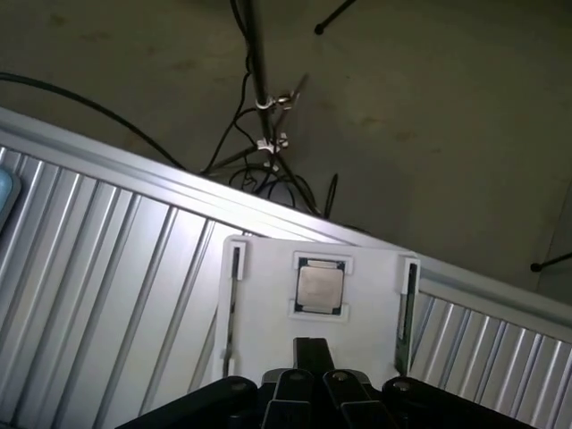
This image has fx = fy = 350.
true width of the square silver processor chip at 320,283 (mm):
43
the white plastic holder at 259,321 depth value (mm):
349
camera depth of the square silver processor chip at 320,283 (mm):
339
